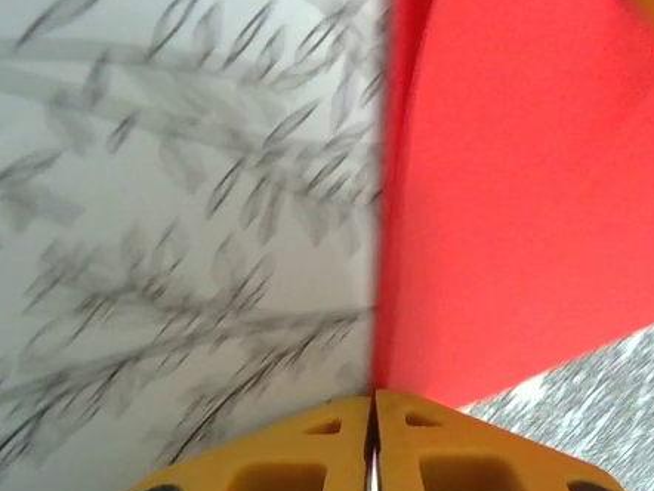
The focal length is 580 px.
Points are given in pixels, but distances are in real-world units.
Operator: How far off is point (463, 366) from point (224, 385)?
Robot: The distance separating point (224, 385) and point (463, 366) is roughly 0.043 m.
Operator: Compute the depth of point (187, 413) in camera coordinates.
Robot: From the lens, point (187, 413) is about 0.079 m away.
Operator: How far is point (224, 385) from me, looking through this camera?
Robot: Point (224, 385) lies at roughly 0.080 m from the camera.
Operator: Find the depth of point (373, 31).
Robot: The distance from the camera to point (373, 31) is 0.068 m.
Operator: Can you tell how far point (222, 79) is from the camera?
Robot: The distance from the camera to point (222, 79) is 0.063 m.
